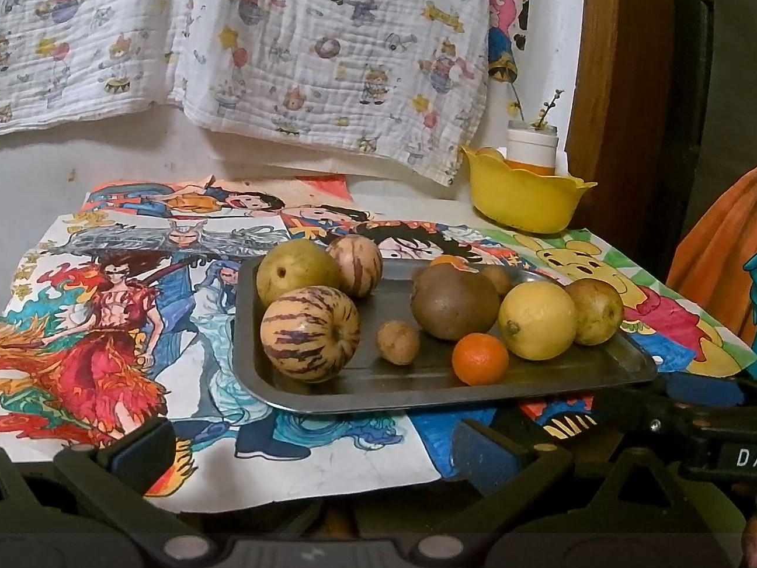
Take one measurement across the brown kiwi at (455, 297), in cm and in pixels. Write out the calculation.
Actual size ~ 4.7 cm
Edges: (443, 339), (463, 271)
Size in pixels = sqrt((463 - 443)**2 + (339 - 271)**2) = 71 px
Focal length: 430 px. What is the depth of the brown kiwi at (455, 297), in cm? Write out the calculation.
Depth = focal length * actual size / size in pixels = 430 * 4.7 / 71 = 28.5 cm
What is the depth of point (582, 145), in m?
0.596
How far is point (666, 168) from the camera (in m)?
0.594
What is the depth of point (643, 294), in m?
0.438
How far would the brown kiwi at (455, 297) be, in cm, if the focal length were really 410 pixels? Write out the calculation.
Depth = focal length * actual size / size in pixels = 410 * 4.7 / 71 = 27.1 cm
